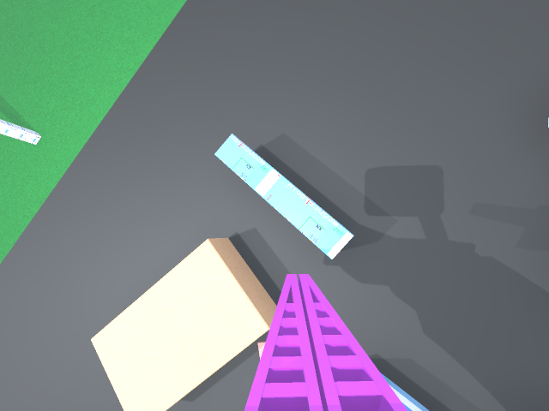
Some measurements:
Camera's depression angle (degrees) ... 76°
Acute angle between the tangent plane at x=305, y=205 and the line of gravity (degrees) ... 90°
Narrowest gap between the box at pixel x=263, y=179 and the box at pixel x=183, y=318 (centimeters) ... 6 cm
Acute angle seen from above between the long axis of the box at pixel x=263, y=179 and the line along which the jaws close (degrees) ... 42°
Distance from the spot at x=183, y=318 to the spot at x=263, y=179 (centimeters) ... 13 cm
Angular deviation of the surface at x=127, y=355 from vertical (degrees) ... 90°
